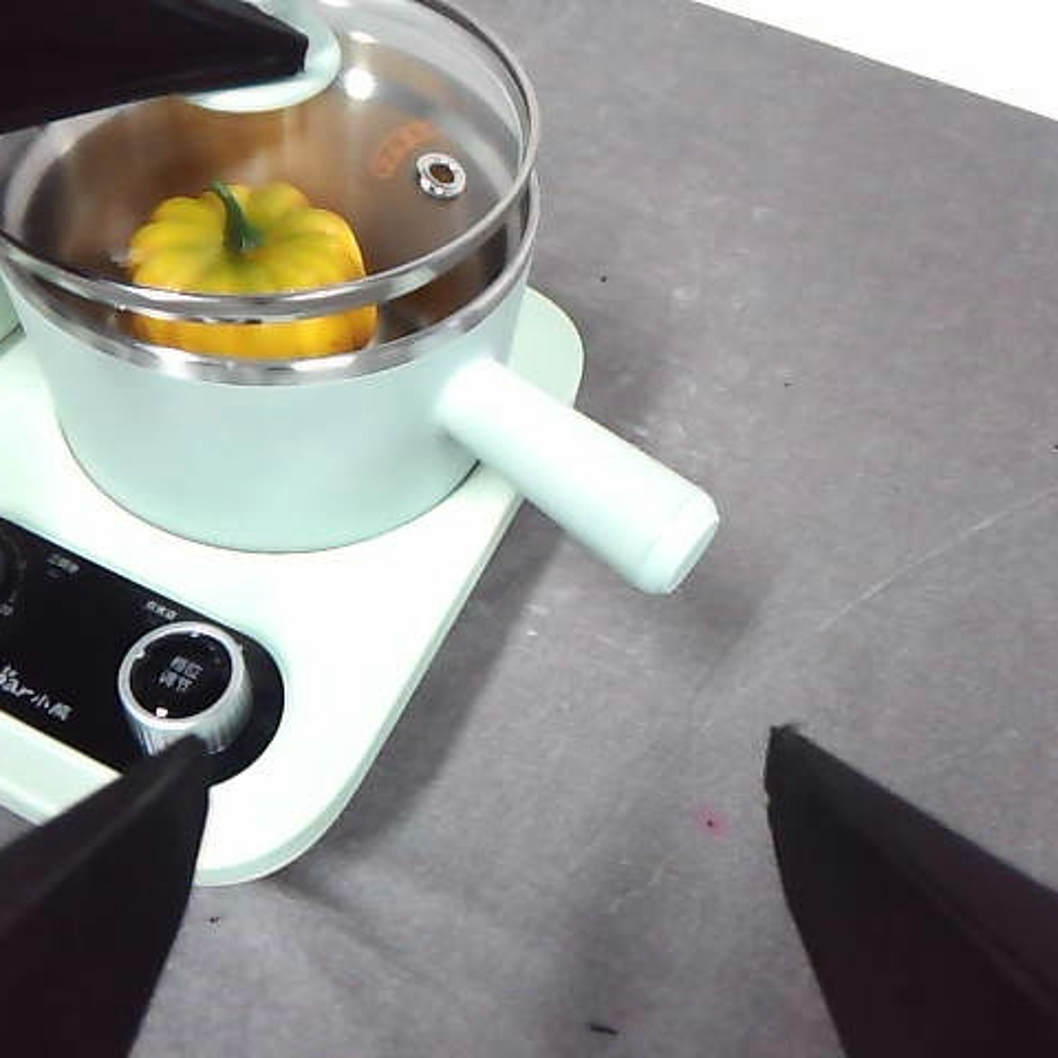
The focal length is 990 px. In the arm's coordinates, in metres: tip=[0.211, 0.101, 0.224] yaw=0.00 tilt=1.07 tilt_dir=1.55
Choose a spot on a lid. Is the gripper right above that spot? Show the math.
Lid: at (415, 144)
Going straight down, the gripper lands: below the picture
Error right in the picture ≈ -0.022 m
Error up in the picture ≈ 0.247 m
Picture right, in the arm's axes = (cos(yaw), sin(yaw)) = (cos(0.00), sin(0.00)) = (1.000, 0.000)
Picture up, in the arm's axes = (-sin(yaw), cos(yaw)) = (0.000, 1.000)
Move = error right × picture right + error up × picture up = -0.022 × (1.000, 0.000) + 0.247 × (0.000, 1.000) = (-0.022, 0.247) m
Goal = tip + move = (0.211, 0.101) + (-0.022, 0.247) = (0.189, 0.348) m
Length of the move = √((-0.022)² + 0.247²) = 0.248 m
Lined up (within 0.02 m)? 0.248 ≥ 0.02, so no
